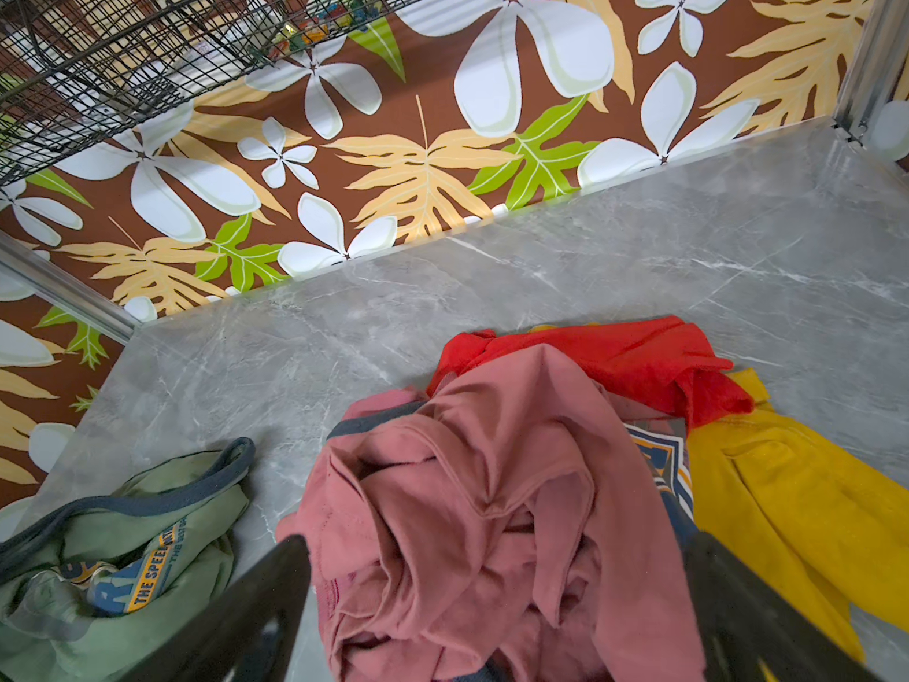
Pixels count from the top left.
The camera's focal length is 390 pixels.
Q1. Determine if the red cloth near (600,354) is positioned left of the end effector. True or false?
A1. false

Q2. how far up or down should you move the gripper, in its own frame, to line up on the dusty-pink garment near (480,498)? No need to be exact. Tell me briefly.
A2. It's 0.07 metres down in the gripper's frame.

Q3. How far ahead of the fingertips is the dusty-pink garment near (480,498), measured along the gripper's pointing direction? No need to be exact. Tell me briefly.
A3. Looks like 0.08 metres.

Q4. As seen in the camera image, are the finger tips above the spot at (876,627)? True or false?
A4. True.

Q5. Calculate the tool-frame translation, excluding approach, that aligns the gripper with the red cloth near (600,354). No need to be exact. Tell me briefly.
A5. Move the gripper 0.09 metres right and 0.07 metres down.

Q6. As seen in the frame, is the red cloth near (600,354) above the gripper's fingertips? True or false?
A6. True.

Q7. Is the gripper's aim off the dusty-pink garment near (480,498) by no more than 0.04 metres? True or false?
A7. false

